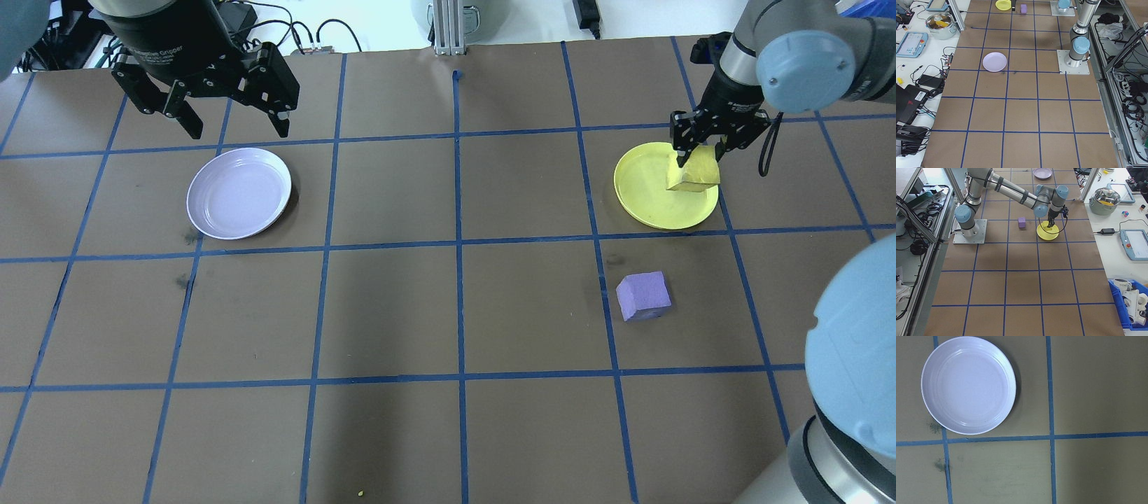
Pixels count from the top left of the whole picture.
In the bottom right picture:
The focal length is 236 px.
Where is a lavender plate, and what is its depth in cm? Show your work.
Position in the image: (968, 384)
Opposite edges: (921, 385), (1016, 385)
Span in the image = 1016 - 921 = 95 px
Physical span ≈ 20.0 cm
Distance from the camera = focal length × physical span / span in the image = 236 × 20.0 / 95 = 49.7 cm
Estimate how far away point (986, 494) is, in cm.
54.5
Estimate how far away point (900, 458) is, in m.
0.538
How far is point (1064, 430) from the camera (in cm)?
52.3
